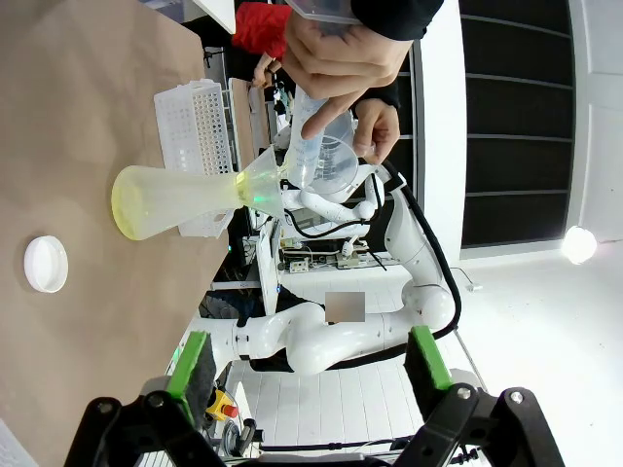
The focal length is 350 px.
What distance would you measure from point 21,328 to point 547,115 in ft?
18.506

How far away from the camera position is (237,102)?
1.675 metres

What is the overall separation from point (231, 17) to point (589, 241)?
3.056 m

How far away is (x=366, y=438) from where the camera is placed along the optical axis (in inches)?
99.77

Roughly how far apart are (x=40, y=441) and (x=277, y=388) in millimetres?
3135

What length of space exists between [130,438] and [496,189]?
17.416 feet

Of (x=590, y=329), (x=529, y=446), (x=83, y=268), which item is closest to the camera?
(x=529, y=446)

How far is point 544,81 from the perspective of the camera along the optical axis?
151.51 inches

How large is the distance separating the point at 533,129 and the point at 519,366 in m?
3.278

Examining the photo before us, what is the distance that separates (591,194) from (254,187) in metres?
5.704

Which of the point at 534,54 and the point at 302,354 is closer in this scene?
the point at 302,354

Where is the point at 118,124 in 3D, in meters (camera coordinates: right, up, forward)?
(-0.264, 0.159, 0.417)

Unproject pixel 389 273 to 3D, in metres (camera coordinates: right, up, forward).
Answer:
(1.113, -0.477, 4.833)

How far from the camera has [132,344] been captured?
422mm

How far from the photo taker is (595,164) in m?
3.897

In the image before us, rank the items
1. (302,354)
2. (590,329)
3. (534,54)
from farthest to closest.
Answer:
(534,54) → (590,329) → (302,354)

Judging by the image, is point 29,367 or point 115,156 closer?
point 29,367

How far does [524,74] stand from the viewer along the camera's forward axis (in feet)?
12.552

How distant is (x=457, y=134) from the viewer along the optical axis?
4.166 meters

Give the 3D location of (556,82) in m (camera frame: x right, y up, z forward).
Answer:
(3.559, 2.280, 3.842)

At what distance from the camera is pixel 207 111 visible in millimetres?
613

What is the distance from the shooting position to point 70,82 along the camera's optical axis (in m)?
0.300

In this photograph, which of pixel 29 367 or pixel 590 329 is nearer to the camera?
pixel 29 367
